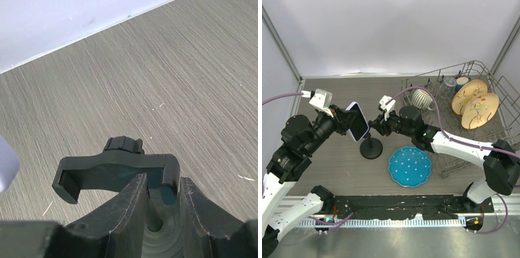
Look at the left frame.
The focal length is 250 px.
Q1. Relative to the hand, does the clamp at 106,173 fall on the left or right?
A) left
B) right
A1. A) left

